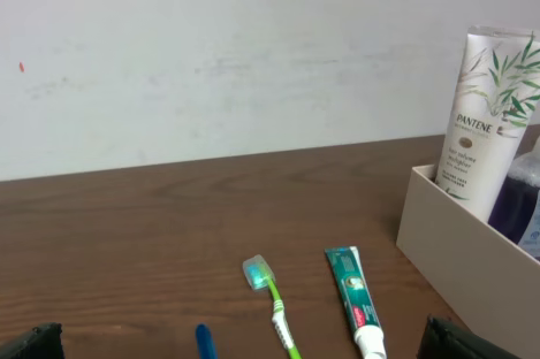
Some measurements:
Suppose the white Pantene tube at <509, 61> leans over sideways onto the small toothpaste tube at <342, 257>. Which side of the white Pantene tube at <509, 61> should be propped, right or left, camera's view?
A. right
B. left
B
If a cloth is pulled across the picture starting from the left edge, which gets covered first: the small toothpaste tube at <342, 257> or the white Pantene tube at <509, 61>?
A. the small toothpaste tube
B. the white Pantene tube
A
